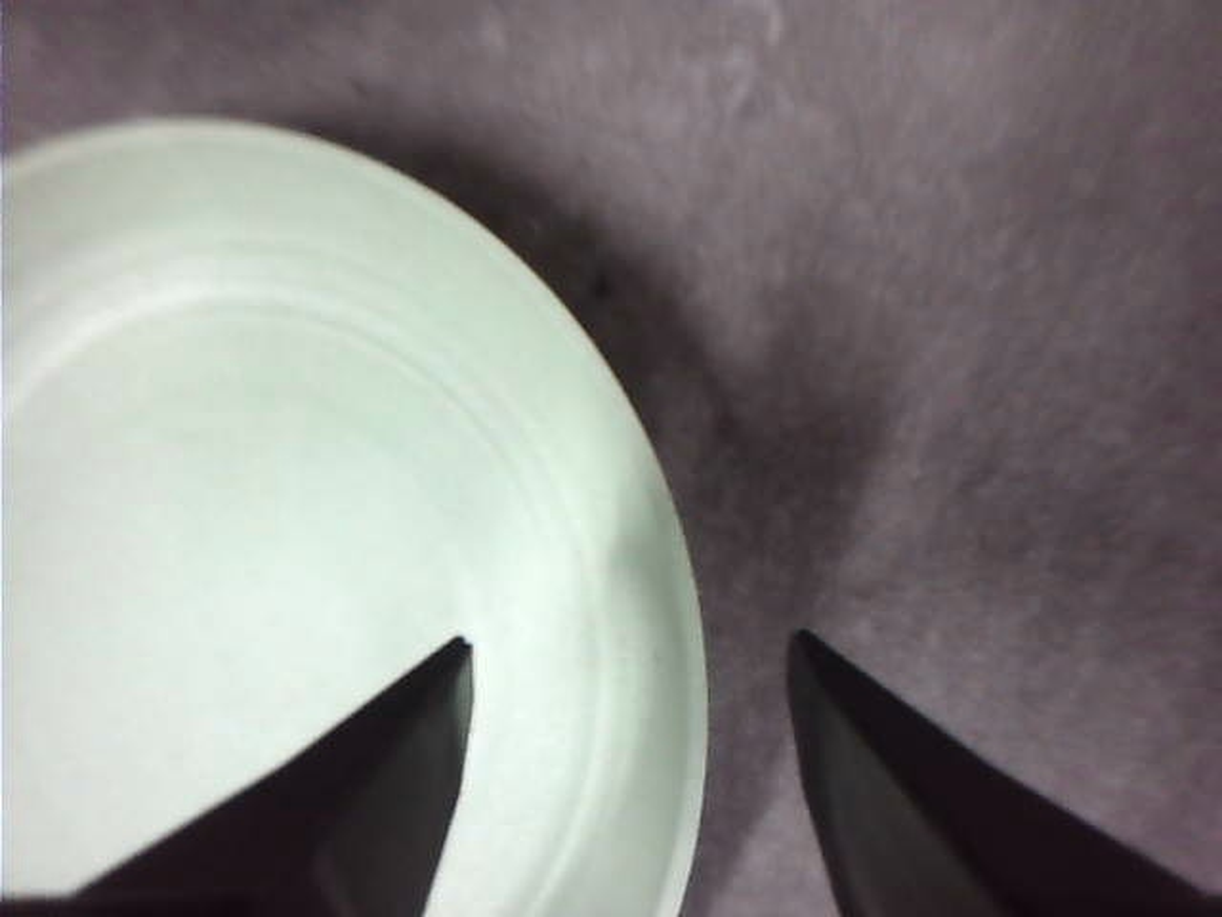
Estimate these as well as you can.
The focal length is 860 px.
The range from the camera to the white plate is 175 mm.
